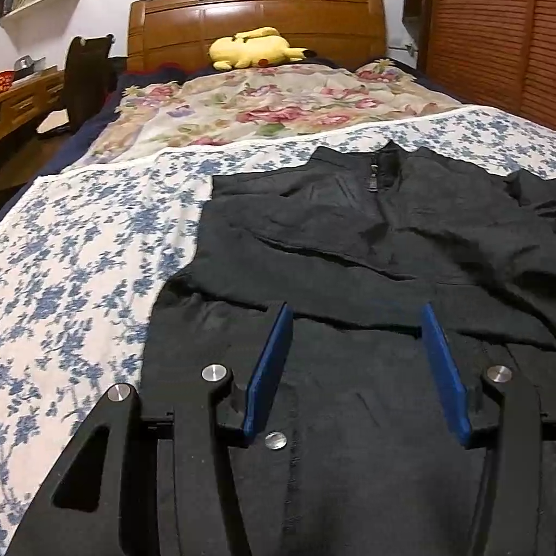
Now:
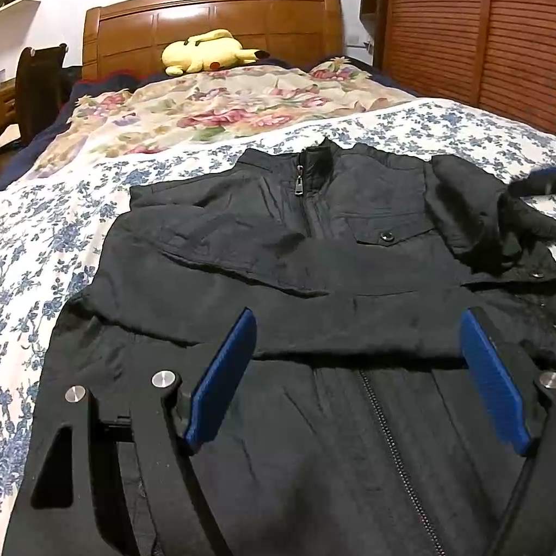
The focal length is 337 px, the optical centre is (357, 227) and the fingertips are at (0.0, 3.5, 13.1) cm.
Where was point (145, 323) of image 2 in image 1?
[256, 299]
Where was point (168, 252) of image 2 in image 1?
[265, 236]
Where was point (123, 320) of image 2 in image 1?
[232, 296]
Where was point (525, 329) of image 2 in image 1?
out of view
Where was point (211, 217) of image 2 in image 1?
[305, 207]
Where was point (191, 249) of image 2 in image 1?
[287, 235]
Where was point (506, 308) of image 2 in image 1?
out of view
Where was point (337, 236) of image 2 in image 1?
[414, 228]
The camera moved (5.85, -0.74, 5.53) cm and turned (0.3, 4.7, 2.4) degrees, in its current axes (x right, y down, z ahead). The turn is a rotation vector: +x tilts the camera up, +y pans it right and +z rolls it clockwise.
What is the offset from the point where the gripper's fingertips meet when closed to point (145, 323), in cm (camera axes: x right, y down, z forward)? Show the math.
Same point in image 1: (256, 299)
Lens distortion: too large to triangulate
Depth ≈ 22.2 cm
Right of the camera ≈ -16.9 cm
Down from the camera ≈ 7.7 cm
Offset = (right, down, depth) - fingertips = (-16.9, 7.7, 22.2) - (0.0, 3.5, 13.1) = (-16.9, 4.2, 9.1) cm
Between the fingers? no
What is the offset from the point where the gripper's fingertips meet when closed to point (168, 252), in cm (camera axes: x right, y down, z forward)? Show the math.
Same point in image 1: (265, 236)
Lens distortion: too large to triangulate
Depth ≈ 29.6 cm
Right of the camera ≈ -18.7 cm
Down from the camera ≈ 2.4 cm
Offset = (right, down, depth) - fingertips = (-18.7, 2.4, 29.6) - (0.0, 3.5, 13.1) = (-18.7, -1.1, 16.5) cm
Between the fingers? no
